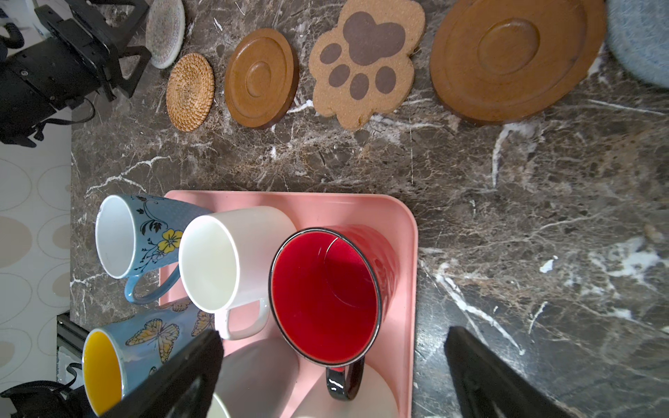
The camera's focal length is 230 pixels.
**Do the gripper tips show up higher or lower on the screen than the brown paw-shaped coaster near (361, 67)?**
The gripper tips are lower in the image.

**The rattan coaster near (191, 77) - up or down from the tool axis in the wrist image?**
Shift up, then it points at the rattan coaster near (191, 77).

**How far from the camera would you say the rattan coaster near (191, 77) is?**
Roughly 344 millimetres from the viewpoint.

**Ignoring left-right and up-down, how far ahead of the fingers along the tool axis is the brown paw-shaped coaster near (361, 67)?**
Something like 205 millimetres.

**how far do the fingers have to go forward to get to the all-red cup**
Close to 128 millimetres.

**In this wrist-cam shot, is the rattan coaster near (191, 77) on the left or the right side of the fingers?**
Left, no doubt.

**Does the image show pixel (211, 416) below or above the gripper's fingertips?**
Pixel (211, 416) appears below the gripper's fingertips in the image.

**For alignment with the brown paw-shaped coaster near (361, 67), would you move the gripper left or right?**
From what I can see, right.

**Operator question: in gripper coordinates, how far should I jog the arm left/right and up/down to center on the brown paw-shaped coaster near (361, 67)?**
The in-plane displacement from the gripper axis to the brown paw-shaped coaster near (361, 67) amounts to 30 millimetres to the right and 100 millimetres up.

